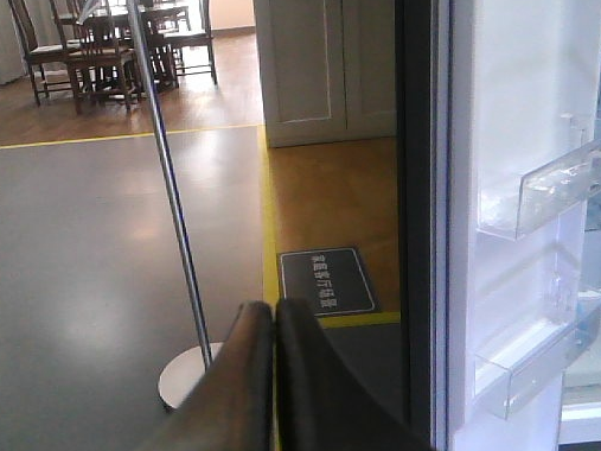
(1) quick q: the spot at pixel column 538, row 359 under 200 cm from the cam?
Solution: yes
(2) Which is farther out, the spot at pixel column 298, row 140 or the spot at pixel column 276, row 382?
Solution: Probably the spot at pixel column 298, row 140.
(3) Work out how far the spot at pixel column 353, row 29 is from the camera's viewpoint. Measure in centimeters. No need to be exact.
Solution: Somewhere near 310 cm.
